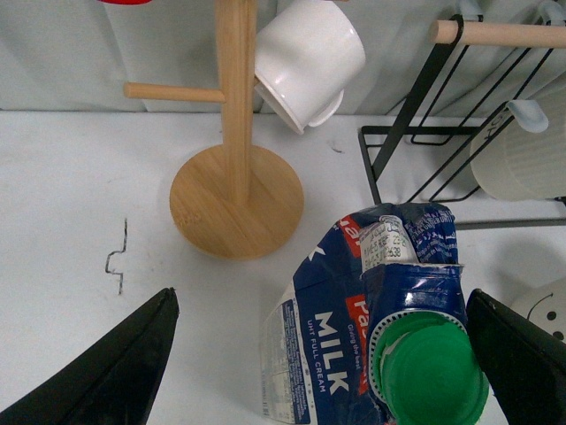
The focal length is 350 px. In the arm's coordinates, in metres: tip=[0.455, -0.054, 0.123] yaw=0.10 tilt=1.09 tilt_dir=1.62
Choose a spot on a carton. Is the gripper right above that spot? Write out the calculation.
Carton: pixel (327, 355)
Going straight down, the gripper lands at: (265, 377)
Offset right in the image ≈ 0.024 m
Offset up in the image ≈ 0.000 m
Image right, in the arm's axes = (cos(yaw), sin(yaw)) = (cos(0.10), sin(0.10)) = (0.995, 0.100)
Image up, in the arm's axes = (-sin(yaw), cos(yaw)) = (-0.100, 0.995)
Move = offset right × image right + offset up × image up = 0.024 × (0.995, 0.100) + 0.000 × (-0.100, 0.995) = (0.024, 0.002) m
Goal = tip + move = (0.455, -0.054) + (0.024, 0.002) = (0.479, -0.052) m
Distance to move = √(0.024² + 0.002²) = 0.024 m
Lined up (within 0.02 m)? 0.024 ≥ 0.02, so no
